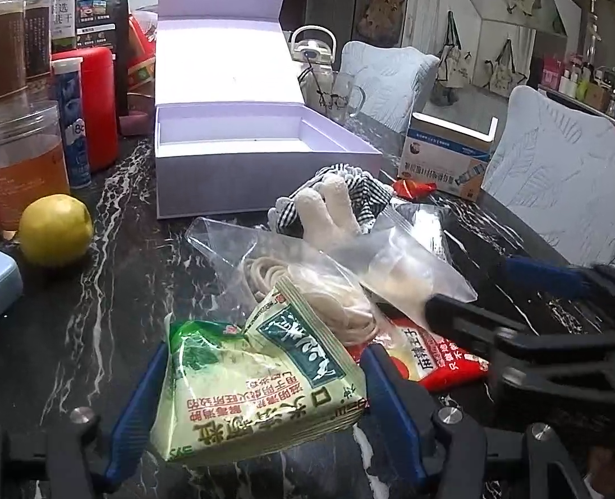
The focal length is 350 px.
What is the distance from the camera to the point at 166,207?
28.2 cm

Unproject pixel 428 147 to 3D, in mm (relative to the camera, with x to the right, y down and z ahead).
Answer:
(162, -132, 421)

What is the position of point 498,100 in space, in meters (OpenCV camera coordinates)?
(1.396, -1.054, 2.030)

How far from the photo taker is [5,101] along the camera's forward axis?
17.5 centimetres

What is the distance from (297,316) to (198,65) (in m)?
0.480

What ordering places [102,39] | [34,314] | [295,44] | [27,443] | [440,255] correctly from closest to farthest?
[27,443]
[34,314]
[440,255]
[102,39]
[295,44]

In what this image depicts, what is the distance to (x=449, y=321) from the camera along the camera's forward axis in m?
0.141

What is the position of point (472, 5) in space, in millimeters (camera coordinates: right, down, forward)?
(1235, -1702, 1781)

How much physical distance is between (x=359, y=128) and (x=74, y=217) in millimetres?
589

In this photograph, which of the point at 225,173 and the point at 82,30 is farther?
the point at 82,30

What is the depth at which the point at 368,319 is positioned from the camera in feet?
0.621

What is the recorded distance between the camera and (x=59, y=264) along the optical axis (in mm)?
196

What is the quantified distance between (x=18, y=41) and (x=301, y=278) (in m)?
0.294

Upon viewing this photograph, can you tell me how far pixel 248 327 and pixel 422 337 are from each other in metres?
0.125

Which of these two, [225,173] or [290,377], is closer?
[290,377]

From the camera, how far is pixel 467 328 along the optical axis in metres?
0.129

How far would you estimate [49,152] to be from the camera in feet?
0.707

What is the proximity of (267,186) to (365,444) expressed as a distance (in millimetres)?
231

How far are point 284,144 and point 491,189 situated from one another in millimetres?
503

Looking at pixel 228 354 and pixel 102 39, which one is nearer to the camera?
pixel 228 354

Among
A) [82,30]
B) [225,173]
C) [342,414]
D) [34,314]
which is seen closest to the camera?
[342,414]

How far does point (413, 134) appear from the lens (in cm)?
42.0

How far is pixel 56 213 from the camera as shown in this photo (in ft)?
0.616
